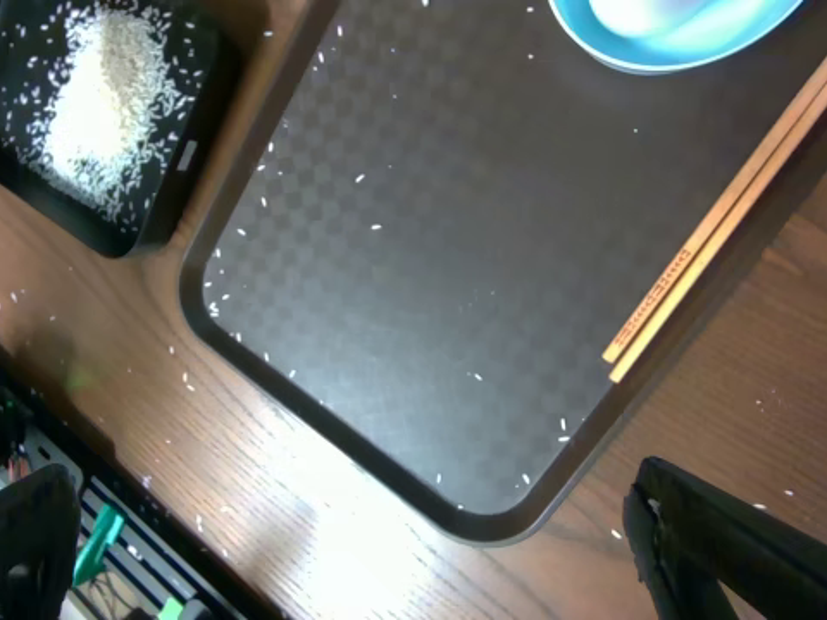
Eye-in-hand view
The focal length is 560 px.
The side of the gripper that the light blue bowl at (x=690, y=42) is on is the right.
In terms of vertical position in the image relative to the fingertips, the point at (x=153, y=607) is further down.
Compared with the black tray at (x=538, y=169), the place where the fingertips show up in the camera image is lower.
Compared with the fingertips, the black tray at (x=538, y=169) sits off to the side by 4.5 inches to the right.
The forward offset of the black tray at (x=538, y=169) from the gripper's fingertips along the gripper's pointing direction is 10.3 inches.
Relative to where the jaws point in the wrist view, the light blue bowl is 3.0 inches up.
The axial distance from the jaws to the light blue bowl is 9.2 inches.
